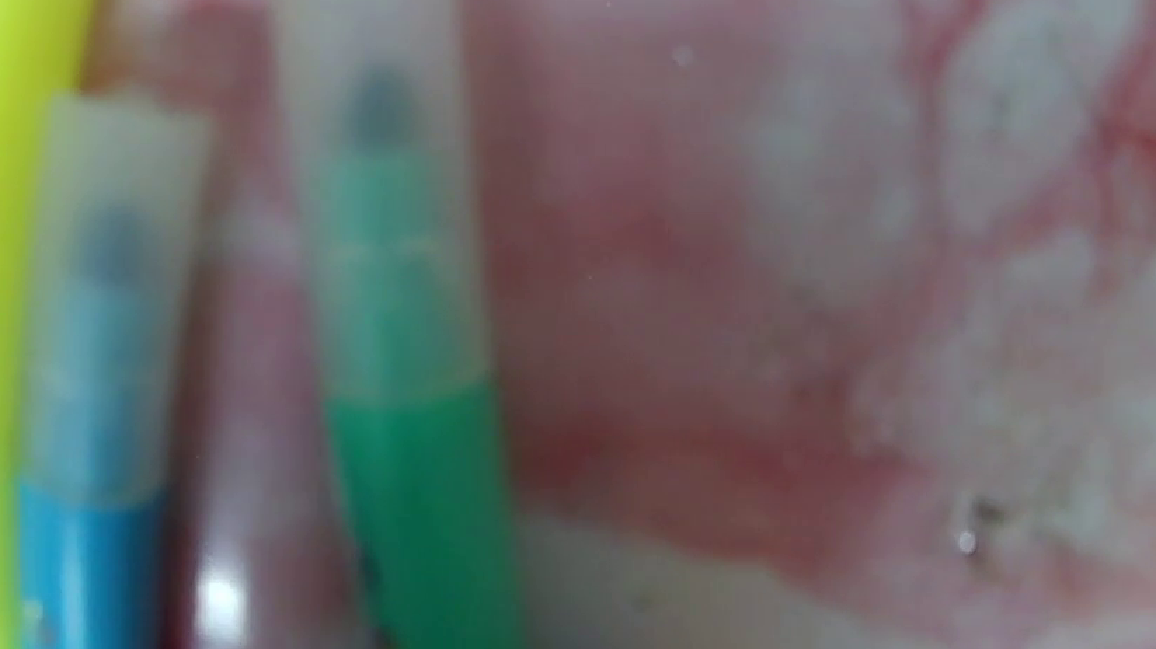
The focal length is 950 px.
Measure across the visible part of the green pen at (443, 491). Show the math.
Real span: about 1.5 cm
Edge pixels: (341, 503), (508, 484)
Span in pixels = sqrt((508 - 341)^2 + (503 - 484)^2) = 168 px
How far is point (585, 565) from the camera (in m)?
0.09
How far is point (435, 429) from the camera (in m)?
0.08
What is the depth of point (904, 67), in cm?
8.1
